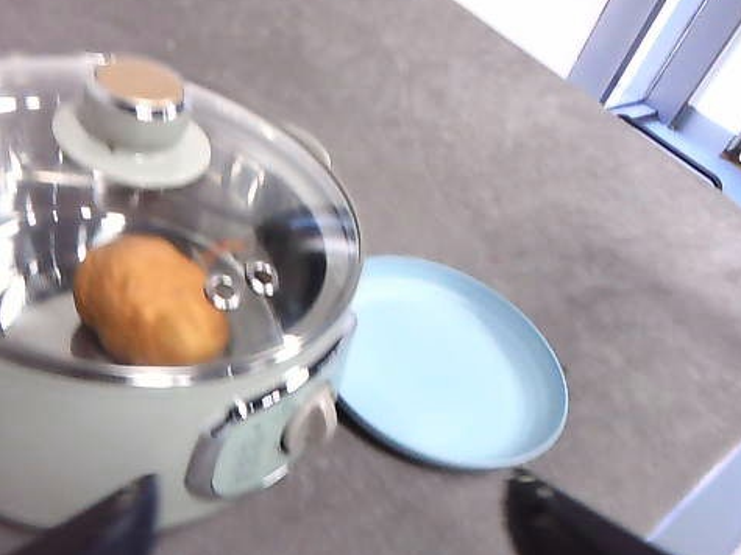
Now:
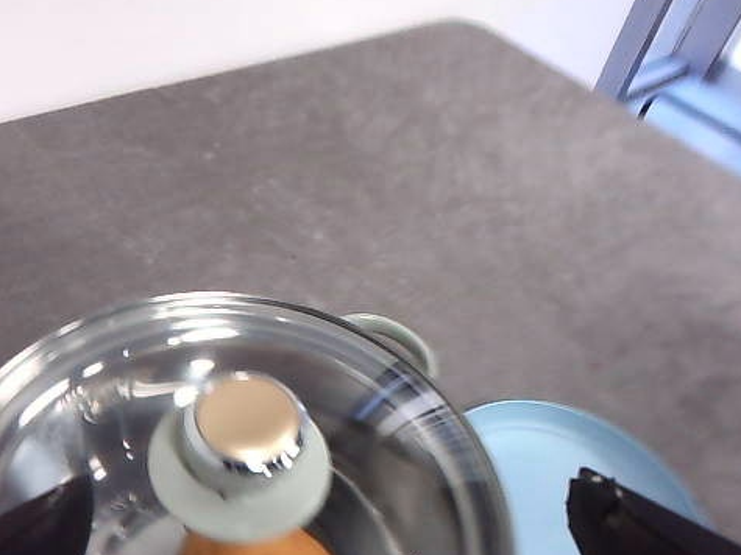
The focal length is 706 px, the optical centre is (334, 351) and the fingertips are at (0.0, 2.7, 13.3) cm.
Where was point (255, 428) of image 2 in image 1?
[145, 89]
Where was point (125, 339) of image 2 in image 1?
[58, 88]
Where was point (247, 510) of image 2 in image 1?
[130, 164]
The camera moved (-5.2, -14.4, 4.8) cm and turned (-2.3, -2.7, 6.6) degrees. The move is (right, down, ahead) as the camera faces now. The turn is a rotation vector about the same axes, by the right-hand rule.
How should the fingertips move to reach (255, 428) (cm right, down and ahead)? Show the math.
Match in image 1: (145, 89)
Lens distortion: small
Corrected for the turn = (145, 89) rotated by (2.3, 2.7, -6.6) degrees = (147, 82)
Parallax in y = 82 - 428 = -346 px
Pixels from centre = 82 - 351 = -269 px
Depth = (focal length × move down - pixels from centre × move ahead) / parallax = (706 × (-14.4) - (-269) × 4.8) / (-346) = (-10166.4 - (-1291.2)) / (-346) = -8875.2 / (-346) = 25.7 cm
Right of the camera = (x - centre x) × depth / focal length = (255 - 334) × 25.7 / 706 = -2.9 cm
Down from the camera = (y - centre y) × depth / focal length = (428 - 351) × 25.7 / 706 = 2.8 cm
Offset = (right, down, depth) - fingertips = (-2.9, 2.8, 25.7) - (0.0, 2.7, 13.3) = (-2.9, 0.1, 12.4) cm
Would the fingertips close on that exact spot? no
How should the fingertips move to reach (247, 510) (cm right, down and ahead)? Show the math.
Match in image 1: (130, 164)
Lens distortion: small
Corrected for the turn = (130, 164) rotated by (2.3, 2.7, -6.6) degrees = (142, 159)
Parallax in y = 159 - 510 = -351 px
Pixels from centre = 159 - 351 = -192 px
Depth = (focal length × move down - pixels from centre × move ahead) / parallax = (706 × (-14.4) - (-192) × 4.8) / (-351) = (-10166.4 - (-921.6)) / (-351) = -9244.8 / (-351) = 26.3 cm
Right of the camera = (x - centre x) × depth / focal length = (247 - 334) × 26.3 / 706 = -3.2 cm
Down from the camera = (y - centre y) × depth / focal length = (510 - 351) × 26.3 / 706 = 5.9 cm
Offset = (right, down, depth) - fingertips = (-3.2, 5.9, 26.3) - (0.0, 2.7, 13.3) = (-3.2, 3.2, 13.0) cm
Would the fingertips close on that exact spot? no
